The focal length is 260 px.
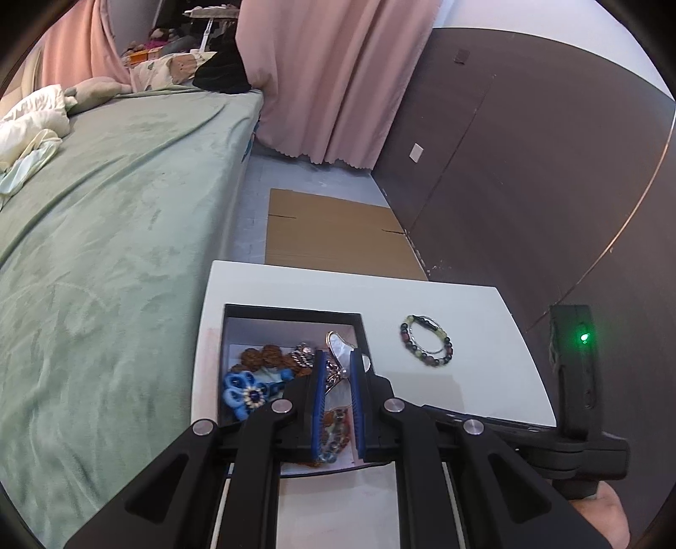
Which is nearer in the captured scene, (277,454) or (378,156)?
(277,454)

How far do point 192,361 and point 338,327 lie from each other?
0.463 ft

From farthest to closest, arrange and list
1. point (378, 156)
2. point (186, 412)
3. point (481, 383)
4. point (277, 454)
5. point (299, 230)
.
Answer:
point (378, 156) > point (299, 230) > point (481, 383) > point (186, 412) > point (277, 454)

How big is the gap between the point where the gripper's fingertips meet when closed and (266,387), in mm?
72

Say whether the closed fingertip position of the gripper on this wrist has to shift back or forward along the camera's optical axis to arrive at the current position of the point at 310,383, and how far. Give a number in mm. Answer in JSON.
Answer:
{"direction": "back", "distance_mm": 39}

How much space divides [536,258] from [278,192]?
1.17m

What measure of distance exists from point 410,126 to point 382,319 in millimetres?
1396

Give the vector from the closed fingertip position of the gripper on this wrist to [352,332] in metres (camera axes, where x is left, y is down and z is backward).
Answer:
(-0.012, 0.000, -0.074)

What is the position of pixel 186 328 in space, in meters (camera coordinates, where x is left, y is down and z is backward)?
(0.147, 0.039, -0.220)

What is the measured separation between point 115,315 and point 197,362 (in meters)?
0.10

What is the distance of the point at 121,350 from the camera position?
0.17 meters

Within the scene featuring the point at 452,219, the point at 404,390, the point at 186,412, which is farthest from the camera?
the point at 452,219

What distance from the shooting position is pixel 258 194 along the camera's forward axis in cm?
117.7

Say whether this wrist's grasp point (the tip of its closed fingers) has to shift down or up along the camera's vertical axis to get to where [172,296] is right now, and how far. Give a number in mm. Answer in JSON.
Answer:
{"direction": "up", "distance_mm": 27}

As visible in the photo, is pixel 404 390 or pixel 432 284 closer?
pixel 404 390

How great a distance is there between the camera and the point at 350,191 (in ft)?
4.74

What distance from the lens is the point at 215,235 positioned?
0.35 m

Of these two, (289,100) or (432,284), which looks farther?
(289,100)

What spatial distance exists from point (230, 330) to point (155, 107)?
3.500 ft

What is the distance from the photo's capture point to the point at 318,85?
111.4 cm

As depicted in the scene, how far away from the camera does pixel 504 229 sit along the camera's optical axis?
0.72 meters

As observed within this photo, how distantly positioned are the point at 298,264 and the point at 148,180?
0.65 metres

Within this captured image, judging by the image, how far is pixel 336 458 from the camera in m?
0.16

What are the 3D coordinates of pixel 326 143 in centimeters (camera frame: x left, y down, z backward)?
(6.9, -86.5, -137.9)

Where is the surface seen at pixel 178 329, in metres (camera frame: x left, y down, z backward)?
(0.152, 0.039, -0.211)

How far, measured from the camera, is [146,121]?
1.674 feet

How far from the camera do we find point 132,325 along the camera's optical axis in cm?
18.7
